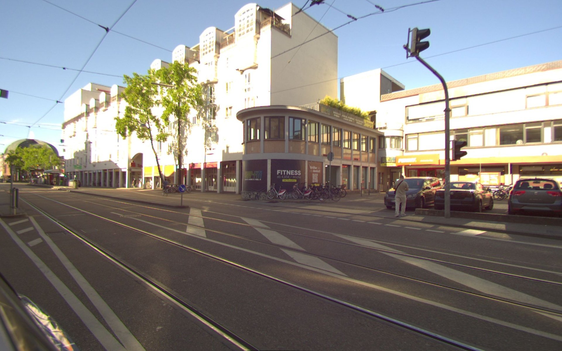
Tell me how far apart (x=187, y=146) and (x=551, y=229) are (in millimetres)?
35053

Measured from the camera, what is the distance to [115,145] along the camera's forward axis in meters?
54.4

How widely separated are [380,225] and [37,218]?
519 inches

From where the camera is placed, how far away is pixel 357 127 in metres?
26.8

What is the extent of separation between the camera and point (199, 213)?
13.9 m

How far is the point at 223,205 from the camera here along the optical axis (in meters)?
19.1

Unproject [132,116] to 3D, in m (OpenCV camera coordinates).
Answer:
(-17.08, -6.67, 34.65)

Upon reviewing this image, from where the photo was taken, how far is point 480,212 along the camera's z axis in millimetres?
12295

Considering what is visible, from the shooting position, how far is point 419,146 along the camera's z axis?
30956mm

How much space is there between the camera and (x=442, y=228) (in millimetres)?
10296

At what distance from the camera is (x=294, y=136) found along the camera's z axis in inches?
845

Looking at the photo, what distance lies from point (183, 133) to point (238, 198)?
16750 millimetres

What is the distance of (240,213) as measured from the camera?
1457cm

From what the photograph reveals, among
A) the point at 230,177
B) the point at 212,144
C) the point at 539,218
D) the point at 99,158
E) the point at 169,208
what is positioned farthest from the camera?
the point at 99,158

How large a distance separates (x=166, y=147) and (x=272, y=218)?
33.2 m

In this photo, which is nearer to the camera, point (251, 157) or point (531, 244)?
point (531, 244)

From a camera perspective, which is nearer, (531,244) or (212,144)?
(531,244)

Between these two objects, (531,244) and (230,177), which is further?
(230,177)

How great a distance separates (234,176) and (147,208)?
63.7 feet

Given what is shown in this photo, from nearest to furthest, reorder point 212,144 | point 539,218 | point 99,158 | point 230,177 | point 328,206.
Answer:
point 539,218, point 328,206, point 212,144, point 230,177, point 99,158

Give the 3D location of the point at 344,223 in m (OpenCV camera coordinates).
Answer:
(2.60, 1.84, 11.30)

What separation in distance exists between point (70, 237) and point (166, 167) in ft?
117

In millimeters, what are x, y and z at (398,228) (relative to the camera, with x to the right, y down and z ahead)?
(4207, 1816, 10049)
